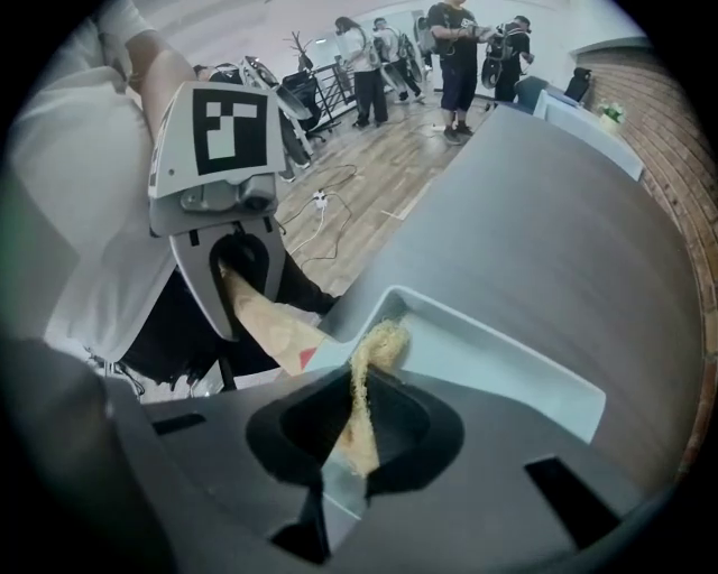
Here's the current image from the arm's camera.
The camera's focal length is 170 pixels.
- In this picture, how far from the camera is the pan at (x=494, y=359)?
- 105 millimeters
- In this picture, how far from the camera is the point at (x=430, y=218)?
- 181 millimeters
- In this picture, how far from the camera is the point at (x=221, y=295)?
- 119 millimeters
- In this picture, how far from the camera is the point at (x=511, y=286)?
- 128 millimeters
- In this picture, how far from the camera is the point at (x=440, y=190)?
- 193 millimeters
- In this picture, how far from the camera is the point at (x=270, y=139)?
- 103 millimeters
